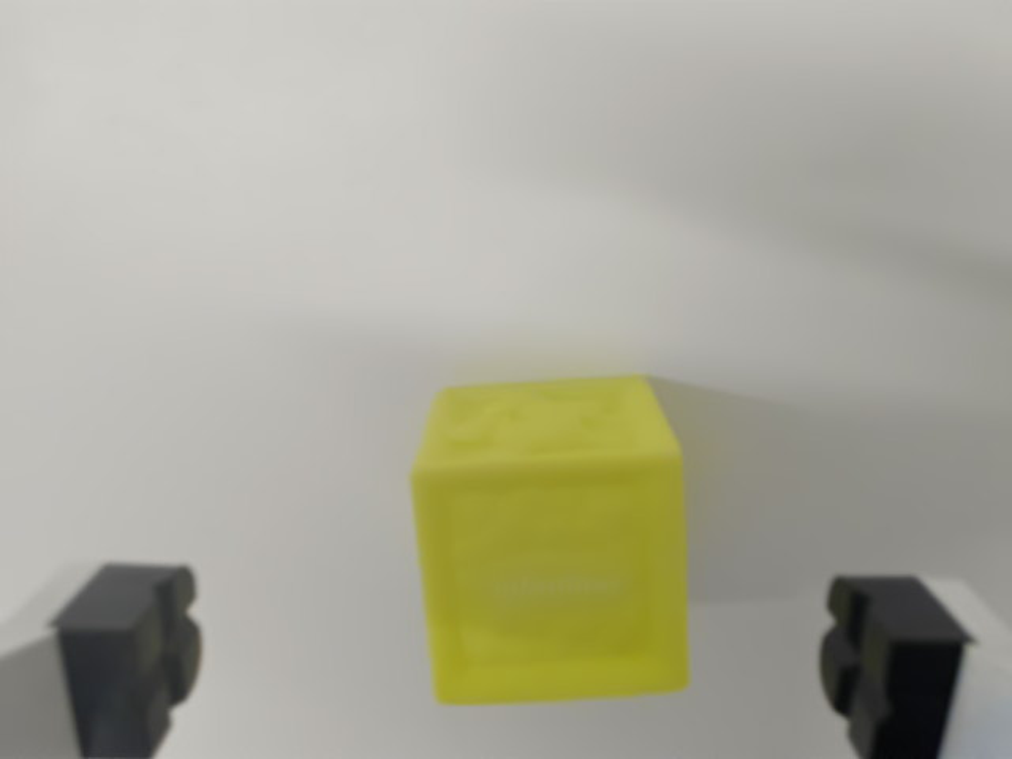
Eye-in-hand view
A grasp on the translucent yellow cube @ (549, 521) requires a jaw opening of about 52 millimetres.
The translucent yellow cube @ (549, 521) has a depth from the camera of 158 millimetres.
